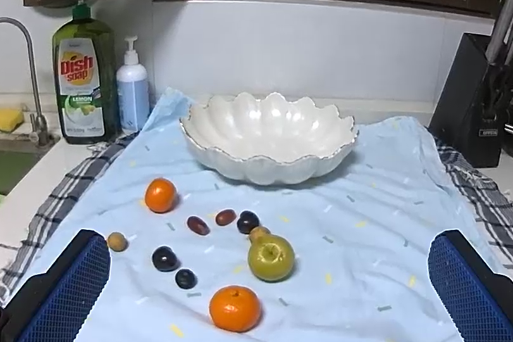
Measured from the camera, the knife block is 63 centimetres away.
The breadth of the green apple at pixel (272, 258) is about 5 centimetres.
The green apple at pixel (272, 258) and the white scalloped bowl differ in depth, and the closer of them is the green apple.
